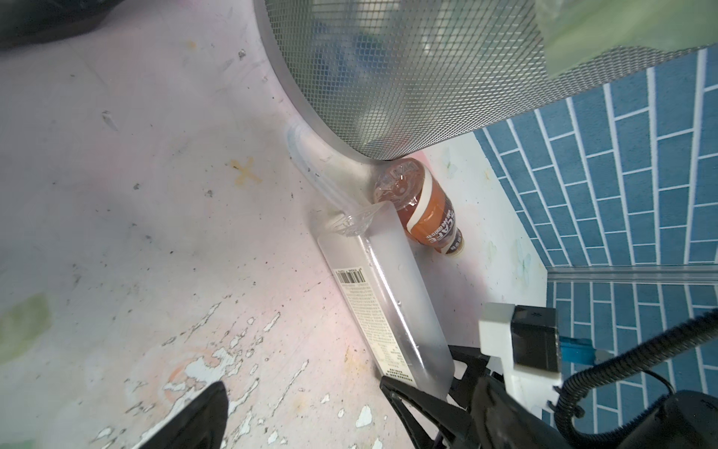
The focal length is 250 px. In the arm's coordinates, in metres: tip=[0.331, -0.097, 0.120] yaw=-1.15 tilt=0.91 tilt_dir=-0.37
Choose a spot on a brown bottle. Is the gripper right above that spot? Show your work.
Brown bottle: pixel (407, 186)
Going straight down, the gripper lands at: (238, 339)
Offset right in the image ≈ 0.119 m
Offset up in the image ≈ 0.115 m
Image right, in the arm's axes = (cos(yaw), sin(yaw)) = (cos(-1.15), sin(-1.15)) = (0.408, -0.913)
Image up, in the arm's axes = (-sin(yaw), cos(yaw)) = (0.913, 0.408)
Move = offset right × image right + offset up × image up = 0.119 × (0.408, -0.913) + 0.115 × (0.913, 0.408) = (0.154, -0.062) m
New position = tip + move = (0.331, -0.097) + (0.154, -0.062) = (0.485, -0.159) m
Length of the move = √(0.154² + (-0.062)²) = 0.166 m
Lined up (within 0.02 m)? 0.166 ≥ 0.02, so no
